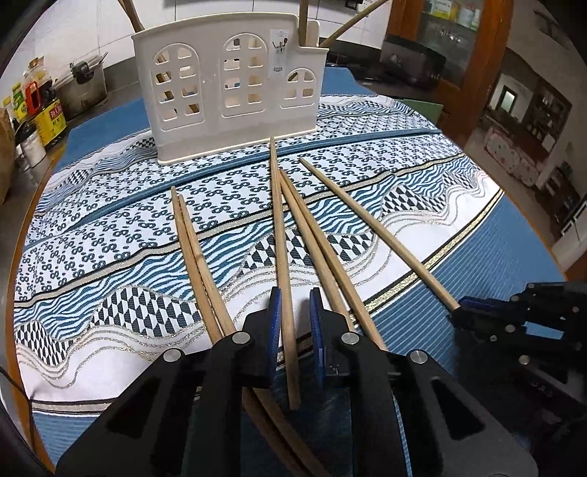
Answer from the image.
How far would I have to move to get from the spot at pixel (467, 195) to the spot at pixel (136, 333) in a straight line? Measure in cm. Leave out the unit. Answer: 36.4
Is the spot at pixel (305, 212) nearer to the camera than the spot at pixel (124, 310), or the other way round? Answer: spot at pixel (124, 310)
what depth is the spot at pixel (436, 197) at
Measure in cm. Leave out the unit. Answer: 21.5
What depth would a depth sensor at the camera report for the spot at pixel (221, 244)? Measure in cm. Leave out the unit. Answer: 15.3
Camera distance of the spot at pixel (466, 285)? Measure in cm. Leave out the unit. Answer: 15.1
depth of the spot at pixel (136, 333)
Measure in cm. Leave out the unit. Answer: 10.6
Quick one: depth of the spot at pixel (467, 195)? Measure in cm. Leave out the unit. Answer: 22.9
